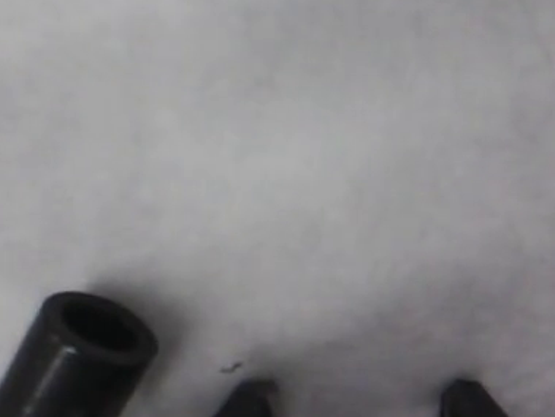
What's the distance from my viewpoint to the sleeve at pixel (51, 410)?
I'd estimate 100mm.
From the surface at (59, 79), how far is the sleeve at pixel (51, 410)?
Around 46mm.
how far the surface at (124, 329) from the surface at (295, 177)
It comes to 34mm.
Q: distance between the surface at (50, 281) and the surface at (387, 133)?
Best guess: 57mm.
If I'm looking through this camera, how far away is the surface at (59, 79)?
Looks like 108mm.
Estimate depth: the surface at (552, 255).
Estimated at 108mm.
